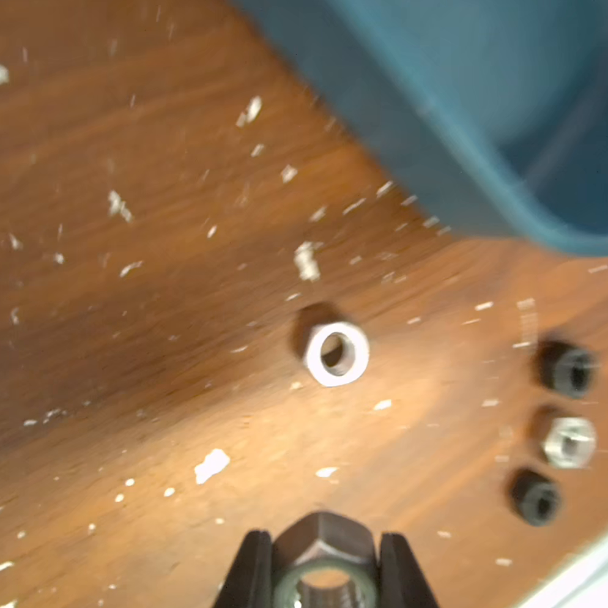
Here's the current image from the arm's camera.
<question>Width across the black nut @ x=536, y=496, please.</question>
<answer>27 mm.</answer>
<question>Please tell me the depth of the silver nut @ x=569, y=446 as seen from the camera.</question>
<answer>210 mm.</answer>
